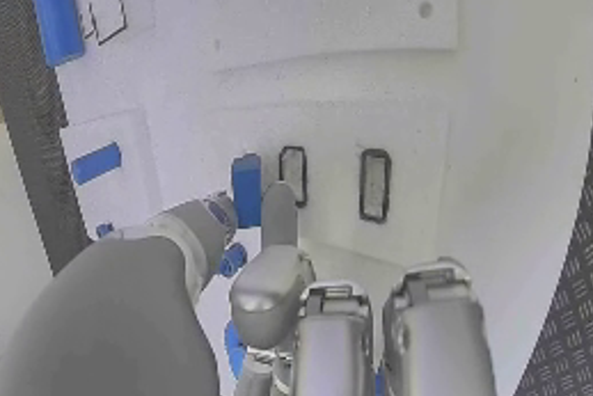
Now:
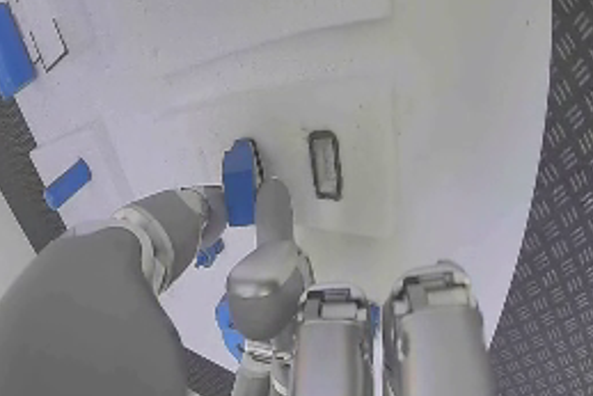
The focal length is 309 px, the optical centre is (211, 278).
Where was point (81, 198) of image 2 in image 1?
[105, 183]
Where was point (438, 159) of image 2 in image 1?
[484, 198]
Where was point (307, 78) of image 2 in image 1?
[368, 97]
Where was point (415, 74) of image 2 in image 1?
[472, 110]
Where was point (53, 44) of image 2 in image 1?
[113, 17]
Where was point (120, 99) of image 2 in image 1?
[168, 88]
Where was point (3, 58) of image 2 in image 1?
[55, 23]
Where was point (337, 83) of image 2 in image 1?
[397, 106]
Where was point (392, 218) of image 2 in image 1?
[432, 252]
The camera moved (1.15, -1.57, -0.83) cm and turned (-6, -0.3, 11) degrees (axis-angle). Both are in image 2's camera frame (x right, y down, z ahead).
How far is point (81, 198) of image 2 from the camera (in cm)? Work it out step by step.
In image 1: (105, 183)
Lens distortion: too large to triangulate
Estimated depth: about 25.2 cm
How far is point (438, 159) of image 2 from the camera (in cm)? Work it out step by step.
In image 1: (484, 198)
Lens distortion: too large to triangulate
Estimated depth: about 8.5 cm
